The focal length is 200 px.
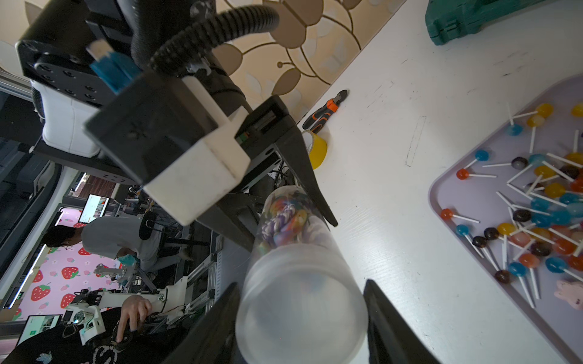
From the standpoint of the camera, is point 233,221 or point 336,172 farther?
point 336,172

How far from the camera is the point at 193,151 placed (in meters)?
0.07

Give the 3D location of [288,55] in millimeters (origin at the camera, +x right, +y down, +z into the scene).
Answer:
(-22, -330, 591)

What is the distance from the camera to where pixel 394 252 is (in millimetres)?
332

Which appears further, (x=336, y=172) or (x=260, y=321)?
(x=336, y=172)

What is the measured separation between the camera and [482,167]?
0.28 m

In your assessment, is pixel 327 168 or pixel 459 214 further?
pixel 327 168

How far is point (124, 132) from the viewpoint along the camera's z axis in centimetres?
6.8

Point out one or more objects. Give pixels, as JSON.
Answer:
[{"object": "lid", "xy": [300, 315]}]

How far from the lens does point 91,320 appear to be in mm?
741

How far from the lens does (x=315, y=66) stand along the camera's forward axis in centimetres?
62.3

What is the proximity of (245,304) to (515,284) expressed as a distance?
30.8 centimetres

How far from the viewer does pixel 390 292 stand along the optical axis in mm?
320

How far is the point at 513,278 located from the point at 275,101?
31.2 cm

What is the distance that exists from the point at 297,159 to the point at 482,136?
0.989 feet

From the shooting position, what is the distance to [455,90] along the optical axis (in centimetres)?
33.0

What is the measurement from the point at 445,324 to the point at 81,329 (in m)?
1.12

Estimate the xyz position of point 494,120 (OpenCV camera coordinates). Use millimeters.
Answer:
(273, -74, 282)
